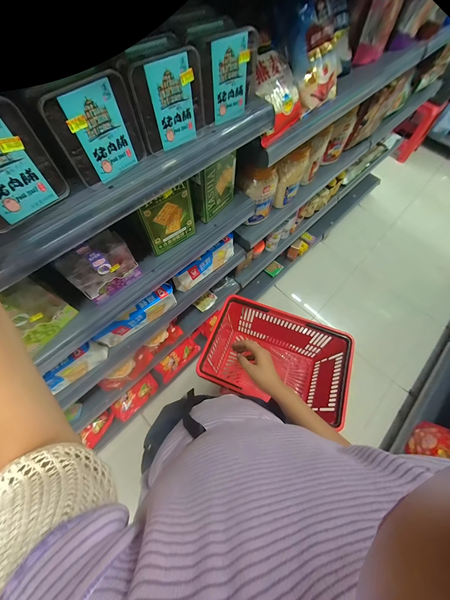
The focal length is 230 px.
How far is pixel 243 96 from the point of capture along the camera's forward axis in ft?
1.302

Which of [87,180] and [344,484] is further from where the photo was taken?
[87,180]

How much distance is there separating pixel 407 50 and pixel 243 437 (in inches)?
48.59

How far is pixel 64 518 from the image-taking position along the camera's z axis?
0.540 ft

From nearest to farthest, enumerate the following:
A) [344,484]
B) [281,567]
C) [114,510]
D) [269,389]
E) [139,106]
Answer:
[281,567] → [114,510] → [344,484] → [139,106] → [269,389]

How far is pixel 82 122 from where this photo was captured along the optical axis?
27.5 cm

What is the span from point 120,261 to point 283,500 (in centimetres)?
45.0

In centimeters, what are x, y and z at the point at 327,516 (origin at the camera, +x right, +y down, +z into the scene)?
(8.1, 17.1, 17.7)

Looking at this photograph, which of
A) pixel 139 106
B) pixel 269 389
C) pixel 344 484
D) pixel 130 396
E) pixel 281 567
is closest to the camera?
pixel 281 567

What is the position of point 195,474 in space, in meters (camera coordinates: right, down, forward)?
(-0.030, 0.179, 0.230)

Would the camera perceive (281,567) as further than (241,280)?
No

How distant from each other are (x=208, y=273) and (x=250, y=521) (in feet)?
2.253

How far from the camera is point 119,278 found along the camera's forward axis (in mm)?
493

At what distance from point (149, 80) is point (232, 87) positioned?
153mm

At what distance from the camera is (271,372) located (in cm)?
47.4

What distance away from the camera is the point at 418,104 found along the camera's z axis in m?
1.321

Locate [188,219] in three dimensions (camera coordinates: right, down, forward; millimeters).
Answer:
(-89, -195, 546)

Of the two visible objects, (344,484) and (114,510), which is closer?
(114,510)

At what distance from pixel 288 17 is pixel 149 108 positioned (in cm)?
44.4

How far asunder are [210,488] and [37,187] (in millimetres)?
393

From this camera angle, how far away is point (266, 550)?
152 millimetres

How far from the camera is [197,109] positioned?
36.4cm

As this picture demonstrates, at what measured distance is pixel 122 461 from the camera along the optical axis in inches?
43.49
